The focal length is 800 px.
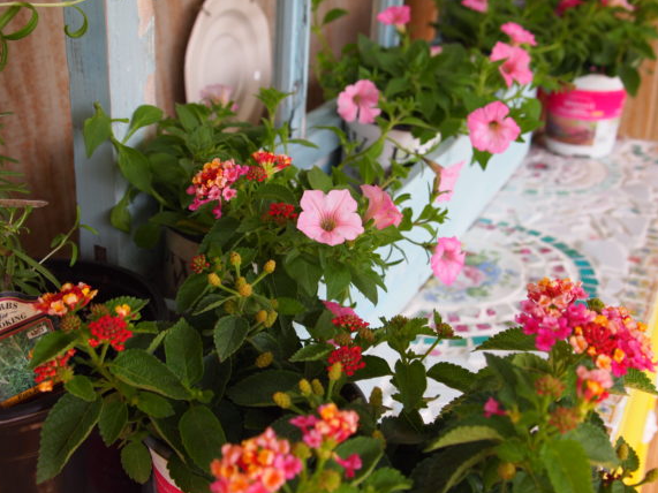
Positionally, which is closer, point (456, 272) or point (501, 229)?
point (456, 272)

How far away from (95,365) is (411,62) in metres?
0.74

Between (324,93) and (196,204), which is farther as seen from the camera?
(324,93)

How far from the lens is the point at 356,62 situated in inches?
49.8

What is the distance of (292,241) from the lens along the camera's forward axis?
0.72m

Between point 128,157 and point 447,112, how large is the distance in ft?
1.60

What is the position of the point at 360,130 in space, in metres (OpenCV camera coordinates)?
(0.05, -0.18, 1.22)

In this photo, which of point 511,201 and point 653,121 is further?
point 653,121

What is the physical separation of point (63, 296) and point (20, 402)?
150mm

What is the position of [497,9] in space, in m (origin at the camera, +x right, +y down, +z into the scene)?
(0.33, -0.47, 1.57)

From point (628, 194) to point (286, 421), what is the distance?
122 cm

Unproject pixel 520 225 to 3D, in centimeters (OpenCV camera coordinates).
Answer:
(35, -4, 144)

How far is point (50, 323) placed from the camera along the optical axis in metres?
0.69

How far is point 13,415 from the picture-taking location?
0.60 meters

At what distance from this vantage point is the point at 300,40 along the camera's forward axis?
108 centimetres

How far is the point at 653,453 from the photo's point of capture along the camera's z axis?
6.76ft

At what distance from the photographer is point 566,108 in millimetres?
1707

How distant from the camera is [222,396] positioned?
0.65 metres

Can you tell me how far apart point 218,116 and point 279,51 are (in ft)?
0.64

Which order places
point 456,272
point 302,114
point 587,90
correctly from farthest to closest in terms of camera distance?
point 587,90
point 302,114
point 456,272

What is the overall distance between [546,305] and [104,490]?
1.37 feet

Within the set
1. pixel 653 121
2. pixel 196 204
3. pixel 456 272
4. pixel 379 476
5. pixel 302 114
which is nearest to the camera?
pixel 379 476

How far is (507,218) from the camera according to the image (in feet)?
4.81
